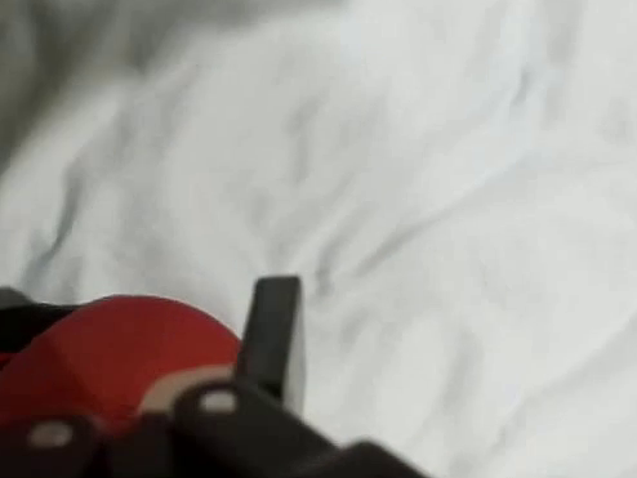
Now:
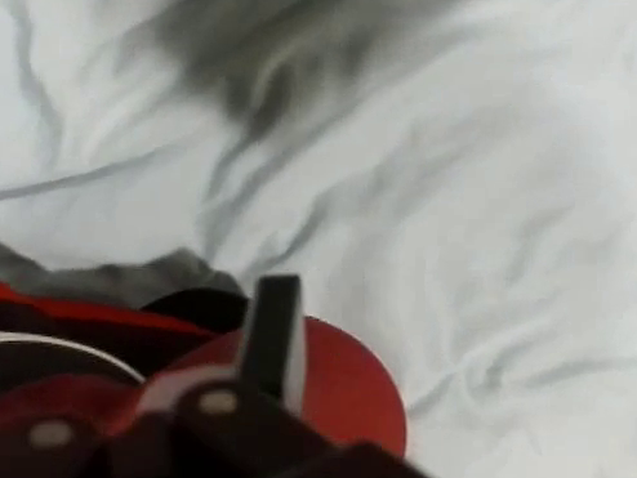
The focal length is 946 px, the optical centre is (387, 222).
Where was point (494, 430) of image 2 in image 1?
[344, 333]
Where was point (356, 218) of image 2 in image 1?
[115, 178]
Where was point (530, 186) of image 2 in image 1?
[279, 79]
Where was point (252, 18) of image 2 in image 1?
out of view
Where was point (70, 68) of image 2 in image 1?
out of view
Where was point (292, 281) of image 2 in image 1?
on the gripper
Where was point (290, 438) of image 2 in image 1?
on the gripper
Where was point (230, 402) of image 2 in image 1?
on the gripper
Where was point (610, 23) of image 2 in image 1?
out of view
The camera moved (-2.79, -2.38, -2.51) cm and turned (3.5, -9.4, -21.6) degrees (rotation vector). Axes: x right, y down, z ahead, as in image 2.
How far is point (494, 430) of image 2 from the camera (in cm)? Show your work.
Same point in image 1: (344, 333)
Lens distortion: small
Without the rotation = (344, 333) rotated by (-3.5, 9.4, 21.6) degrees = (447, 396)
Disparity in x = 447 - 494 = -47 px
Pixels from centre = 447 - 387 = 60 px
Depth = (focal length × move right - pixels from centre × move ahead) / disparity = (946 × (-2.79) - 60 × (-2.51)) / (-47) = (-2639.34 - (-150.6)) / (-47) = -2488.74 / (-47) = 53.0 cm
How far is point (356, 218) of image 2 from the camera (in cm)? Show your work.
Same point in image 1: (115, 178)
Lens distortion: small
Without the rotation = (115, 178) rotated by (-3.5, 9.4, 21.6) degrees = (297, 170)
Disparity in x = 297 - 356 = -59 px
Pixels from centre = 297 - 387 = -90 px
Depth = (focal length × move right - pixels from centre × move ahead) / disparity = (946 × (-2.79) - (-90) × (-2.51)) / (-59) = (-2639.34 - 225.9) / (-59) = -2865.24 / (-59) = 48.6 cm
